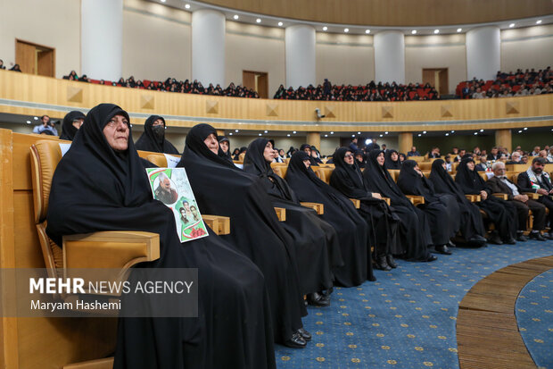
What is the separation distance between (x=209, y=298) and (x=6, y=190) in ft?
2.83

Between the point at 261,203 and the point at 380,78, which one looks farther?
the point at 380,78

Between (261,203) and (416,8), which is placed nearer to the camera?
(261,203)

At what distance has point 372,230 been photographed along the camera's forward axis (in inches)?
156

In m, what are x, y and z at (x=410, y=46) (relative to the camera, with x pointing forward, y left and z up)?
(17.98, -6.32, 6.46)

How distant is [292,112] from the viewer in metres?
14.5

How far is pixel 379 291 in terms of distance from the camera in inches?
123

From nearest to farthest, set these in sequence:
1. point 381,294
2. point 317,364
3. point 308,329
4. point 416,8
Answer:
point 317,364 → point 308,329 → point 381,294 → point 416,8

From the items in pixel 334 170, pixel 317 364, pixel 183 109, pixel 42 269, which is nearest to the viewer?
pixel 42 269

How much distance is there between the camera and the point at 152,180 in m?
1.75

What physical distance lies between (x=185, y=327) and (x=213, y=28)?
14729 mm

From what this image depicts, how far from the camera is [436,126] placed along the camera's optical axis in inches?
583

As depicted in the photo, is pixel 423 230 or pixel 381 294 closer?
pixel 381 294

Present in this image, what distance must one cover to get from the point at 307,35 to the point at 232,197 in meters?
15.5

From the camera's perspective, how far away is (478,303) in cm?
277

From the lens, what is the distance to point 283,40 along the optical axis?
56.3ft

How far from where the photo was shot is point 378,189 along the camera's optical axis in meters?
4.52

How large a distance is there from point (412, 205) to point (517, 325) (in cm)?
215

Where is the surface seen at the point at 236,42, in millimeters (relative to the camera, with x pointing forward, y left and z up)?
(16344, 1697, 6064)

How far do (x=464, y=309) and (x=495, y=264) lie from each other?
1.68 m

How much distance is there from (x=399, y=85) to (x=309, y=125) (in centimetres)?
484

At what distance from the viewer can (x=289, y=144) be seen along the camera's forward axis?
16.4 meters

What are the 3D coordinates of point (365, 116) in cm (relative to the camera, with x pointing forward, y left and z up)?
(1505, -350, 267)
